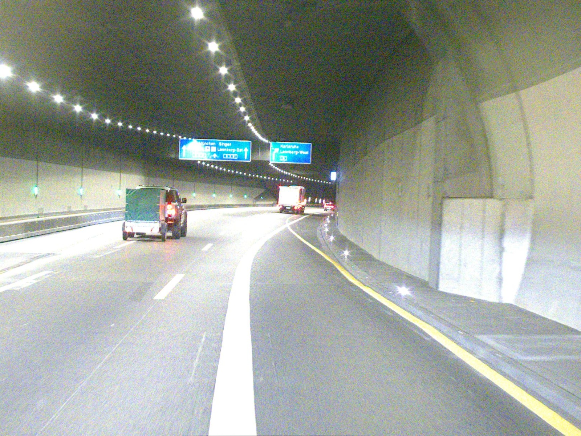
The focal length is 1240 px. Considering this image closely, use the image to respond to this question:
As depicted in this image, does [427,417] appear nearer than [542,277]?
Yes

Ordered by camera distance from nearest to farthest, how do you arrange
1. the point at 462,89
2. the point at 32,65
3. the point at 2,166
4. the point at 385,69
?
1. the point at 462,89
2. the point at 385,69
3. the point at 32,65
4. the point at 2,166

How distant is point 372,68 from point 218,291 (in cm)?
1474

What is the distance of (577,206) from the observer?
51.3ft

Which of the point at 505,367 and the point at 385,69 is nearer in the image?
the point at 505,367

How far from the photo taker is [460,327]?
1442 centimetres

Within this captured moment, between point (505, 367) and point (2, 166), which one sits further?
point (2, 166)

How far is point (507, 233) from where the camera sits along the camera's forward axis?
58.8 ft

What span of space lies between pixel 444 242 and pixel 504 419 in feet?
40.7

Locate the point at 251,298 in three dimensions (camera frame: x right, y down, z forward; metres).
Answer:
(-0.60, 1.21, 18.77)

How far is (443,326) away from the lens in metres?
14.9

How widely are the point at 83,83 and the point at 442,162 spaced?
72.6 ft

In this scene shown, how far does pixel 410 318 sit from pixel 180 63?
754 inches

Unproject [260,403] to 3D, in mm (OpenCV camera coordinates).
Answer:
(-223, 1359, 9172)

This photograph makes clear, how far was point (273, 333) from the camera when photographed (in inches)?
554

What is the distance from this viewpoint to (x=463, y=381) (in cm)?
1049

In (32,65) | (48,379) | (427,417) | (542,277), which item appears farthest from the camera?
(32,65)

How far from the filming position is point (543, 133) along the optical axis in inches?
674

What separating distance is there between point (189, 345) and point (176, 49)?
18887 millimetres

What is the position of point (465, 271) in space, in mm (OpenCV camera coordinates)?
(2719, 831, 19424)

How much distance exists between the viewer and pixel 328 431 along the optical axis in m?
8.08

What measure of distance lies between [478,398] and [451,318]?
5.91m

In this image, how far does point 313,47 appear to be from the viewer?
95.6 ft
